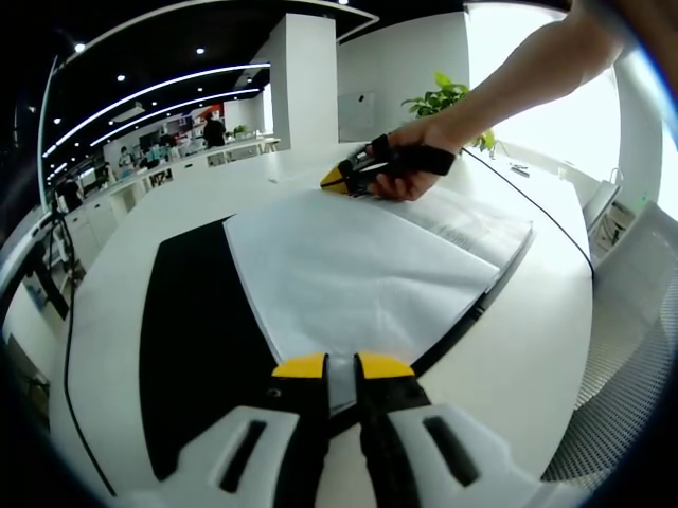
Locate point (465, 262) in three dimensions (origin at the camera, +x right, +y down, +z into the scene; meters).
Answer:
(0.112, 0.009, 0.180)

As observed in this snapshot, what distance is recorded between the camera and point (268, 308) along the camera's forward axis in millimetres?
157

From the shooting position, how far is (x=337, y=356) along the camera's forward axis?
12.2 centimetres

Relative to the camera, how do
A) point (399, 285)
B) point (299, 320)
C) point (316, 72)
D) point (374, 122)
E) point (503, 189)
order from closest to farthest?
point (299, 320)
point (399, 285)
point (503, 189)
point (316, 72)
point (374, 122)

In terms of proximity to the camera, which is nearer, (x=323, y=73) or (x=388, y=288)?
(x=388, y=288)

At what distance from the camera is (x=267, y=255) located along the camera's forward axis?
0.706 feet

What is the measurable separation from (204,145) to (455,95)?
173.70 inches

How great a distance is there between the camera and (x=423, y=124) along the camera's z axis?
0.760 ft

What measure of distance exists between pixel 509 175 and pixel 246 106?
7068 mm

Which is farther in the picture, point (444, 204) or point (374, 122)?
point (374, 122)

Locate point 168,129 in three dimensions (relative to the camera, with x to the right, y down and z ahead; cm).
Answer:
(-356.2, -255.8, 302.0)

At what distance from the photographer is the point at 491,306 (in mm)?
147

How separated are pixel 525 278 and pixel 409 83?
3.14 m

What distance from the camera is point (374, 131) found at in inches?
117.97

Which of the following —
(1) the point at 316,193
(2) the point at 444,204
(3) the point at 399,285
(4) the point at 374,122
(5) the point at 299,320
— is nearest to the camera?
(5) the point at 299,320

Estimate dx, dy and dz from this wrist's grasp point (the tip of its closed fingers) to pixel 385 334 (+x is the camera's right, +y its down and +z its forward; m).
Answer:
(0.024, -0.007, 0.017)

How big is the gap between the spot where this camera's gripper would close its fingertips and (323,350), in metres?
0.02

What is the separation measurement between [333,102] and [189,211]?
2.94m

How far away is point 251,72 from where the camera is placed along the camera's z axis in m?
4.26

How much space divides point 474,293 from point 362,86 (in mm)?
3769

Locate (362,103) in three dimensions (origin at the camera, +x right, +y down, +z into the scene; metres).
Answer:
(0.323, -2.283, 2.827)

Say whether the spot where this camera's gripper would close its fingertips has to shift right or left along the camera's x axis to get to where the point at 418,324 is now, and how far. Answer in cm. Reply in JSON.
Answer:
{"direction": "right", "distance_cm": 4.8}

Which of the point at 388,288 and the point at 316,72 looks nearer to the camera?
the point at 388,288

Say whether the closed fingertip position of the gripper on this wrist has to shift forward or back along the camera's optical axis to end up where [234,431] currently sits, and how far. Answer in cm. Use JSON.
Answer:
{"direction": "back", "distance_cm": 7.0}

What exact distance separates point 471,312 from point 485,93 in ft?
0.81

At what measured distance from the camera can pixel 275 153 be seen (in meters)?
0.89

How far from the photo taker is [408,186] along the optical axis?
278 mm
